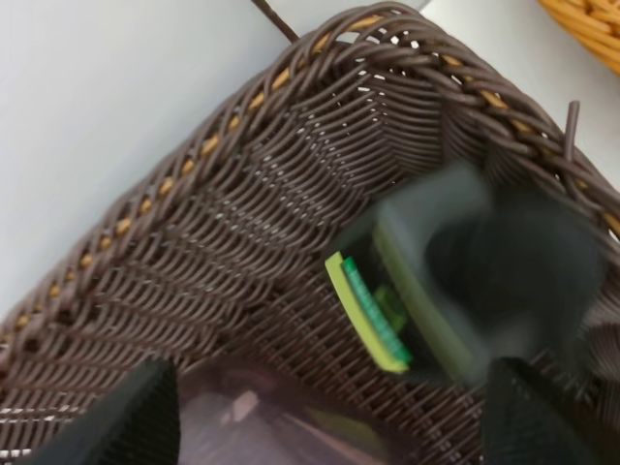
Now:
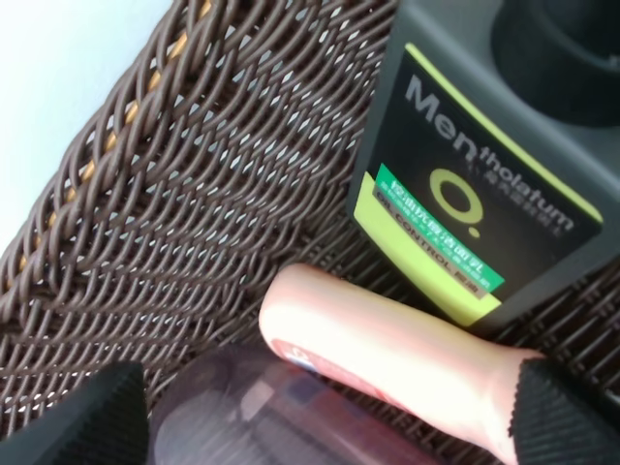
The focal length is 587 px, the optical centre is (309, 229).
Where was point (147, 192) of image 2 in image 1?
[162, 245]
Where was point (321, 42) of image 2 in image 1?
[311, 149]
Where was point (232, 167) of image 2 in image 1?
[231, 231]
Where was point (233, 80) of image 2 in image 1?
[244, 170]
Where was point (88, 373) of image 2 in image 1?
[77, 393]
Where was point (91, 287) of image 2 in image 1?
[102, 317]
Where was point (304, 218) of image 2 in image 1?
[277, 277]
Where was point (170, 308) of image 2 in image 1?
[157, 341]
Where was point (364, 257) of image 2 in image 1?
[323, 312]
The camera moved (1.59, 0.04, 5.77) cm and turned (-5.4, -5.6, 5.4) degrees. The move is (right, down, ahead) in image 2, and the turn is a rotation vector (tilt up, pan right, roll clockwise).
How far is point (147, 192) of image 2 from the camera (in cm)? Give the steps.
In image 1: (162, 245)
Lens distortion: small
Corrected for the turn = (162, 245) rotated by (5.4, 5.6, -5.4) degrees = (221, 201)
Parallax in x = 221 - 147 = 74 px
Pixels from centre = 221 - 309 = -88 px
Depth = (focal length × move right - pixels from centre × move ahead) / parallax = (587 × 1.59 - (-88) × 5.77) / 74 = (933.33 - (-507.76)) / 74 = 1441.09 / 74 = 19.5 cm
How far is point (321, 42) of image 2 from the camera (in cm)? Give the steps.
In image 1: (311, 149)
Lens distortion: small
Corrected for the turn = (311, 149) rotated by (5.4, 5.6, -5.4) degrees = (359, 89)
Parallax in y = 89 - 42 = 47 px
Pixels from centre = 89 - 229 = -140 px
Depth = (focal length × move down - pixels from centre × move ahead) / parallax = (587 × 0.04 - (-140) × 5.77) / 47 = (23.48 - (-807.8)) / 47 = 831.28 / 47 = 17.7 cm
